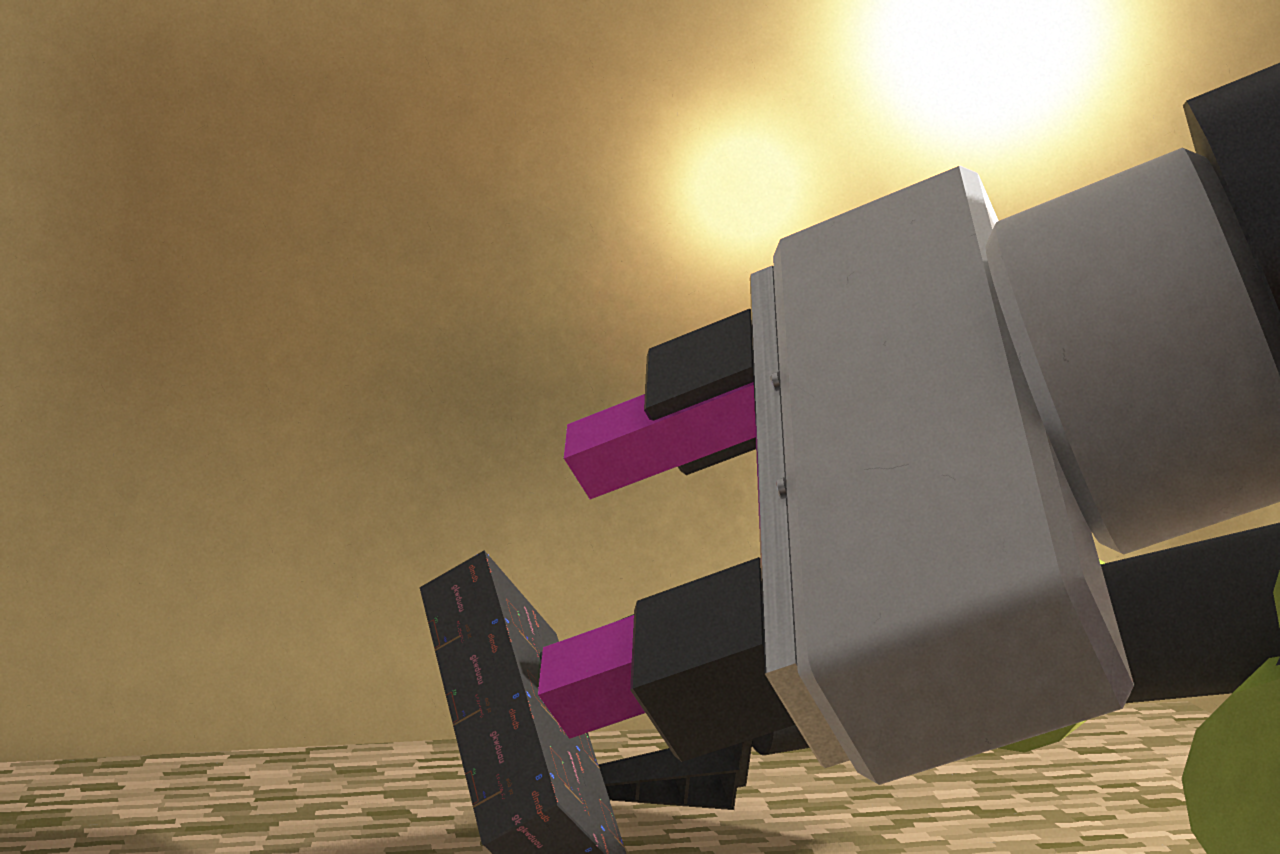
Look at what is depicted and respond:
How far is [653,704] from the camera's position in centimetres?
30.5

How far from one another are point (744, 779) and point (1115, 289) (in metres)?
0.73

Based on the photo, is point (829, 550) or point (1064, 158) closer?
point (829, 550)

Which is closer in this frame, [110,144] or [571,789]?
[571,789]

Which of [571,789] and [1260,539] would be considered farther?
[571,789]

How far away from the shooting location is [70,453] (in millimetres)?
3640

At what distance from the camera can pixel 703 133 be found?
3654mm

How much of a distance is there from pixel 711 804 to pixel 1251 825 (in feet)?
1.18

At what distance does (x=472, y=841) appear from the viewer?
1.12m

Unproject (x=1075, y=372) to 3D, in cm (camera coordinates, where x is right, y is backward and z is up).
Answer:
(7.1, -29.6, 0.9)

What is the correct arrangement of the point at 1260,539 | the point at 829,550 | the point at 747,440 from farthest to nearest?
1. the point at 1260,539
2. the point at 747,440
3. the point at 829,550

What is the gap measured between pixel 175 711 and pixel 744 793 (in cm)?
270.9

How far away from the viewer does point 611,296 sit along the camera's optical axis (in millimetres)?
3677

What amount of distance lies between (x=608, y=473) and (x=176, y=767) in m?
0.98

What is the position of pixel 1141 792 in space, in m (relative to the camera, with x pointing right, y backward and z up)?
(0.340, -1.227, -0.248)

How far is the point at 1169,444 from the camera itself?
296 mm

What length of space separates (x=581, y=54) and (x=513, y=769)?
2901 millimetres

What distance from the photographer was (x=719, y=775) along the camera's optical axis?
1.02 meters

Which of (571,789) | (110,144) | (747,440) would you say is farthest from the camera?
(110,144)

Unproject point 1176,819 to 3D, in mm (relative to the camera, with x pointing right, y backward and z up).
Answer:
(347, -1171, -254)

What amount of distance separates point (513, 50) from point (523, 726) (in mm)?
2880

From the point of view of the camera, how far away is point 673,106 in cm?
364.5

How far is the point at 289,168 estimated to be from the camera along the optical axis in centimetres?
360.8
